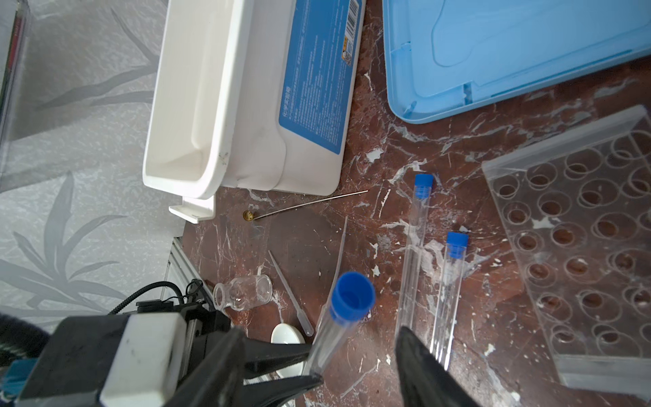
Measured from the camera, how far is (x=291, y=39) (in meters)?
0.207

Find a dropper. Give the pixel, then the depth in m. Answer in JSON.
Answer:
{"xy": [289, 289], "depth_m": 0.340}

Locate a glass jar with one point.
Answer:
(246, 292)

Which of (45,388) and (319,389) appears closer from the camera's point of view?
(45,388)

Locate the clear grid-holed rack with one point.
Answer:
(580,229)

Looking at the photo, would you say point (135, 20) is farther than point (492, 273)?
Yes

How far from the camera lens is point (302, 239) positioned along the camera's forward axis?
1.101 ft

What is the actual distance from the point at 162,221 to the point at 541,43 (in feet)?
2.731

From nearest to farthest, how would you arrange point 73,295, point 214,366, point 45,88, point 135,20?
point 214,366 < point 45,88 < point 135,20 < point 73,295

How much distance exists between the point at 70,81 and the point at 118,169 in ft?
0.630

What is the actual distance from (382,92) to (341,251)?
186 millimetres

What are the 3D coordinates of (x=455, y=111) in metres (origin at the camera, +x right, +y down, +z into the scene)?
(0.124, -0.078, 0.204)

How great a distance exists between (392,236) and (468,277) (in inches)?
2.92

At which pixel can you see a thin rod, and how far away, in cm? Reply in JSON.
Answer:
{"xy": [308, 203], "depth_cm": 33.0}

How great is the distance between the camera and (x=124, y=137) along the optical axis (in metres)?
0.579

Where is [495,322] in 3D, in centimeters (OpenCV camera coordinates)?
(14.1, 8.7, 18.1)

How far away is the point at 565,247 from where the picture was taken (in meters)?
0.158

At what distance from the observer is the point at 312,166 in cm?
24.8

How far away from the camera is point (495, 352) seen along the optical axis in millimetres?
179

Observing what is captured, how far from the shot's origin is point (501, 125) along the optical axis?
0.192 metres

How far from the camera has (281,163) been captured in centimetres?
21.3
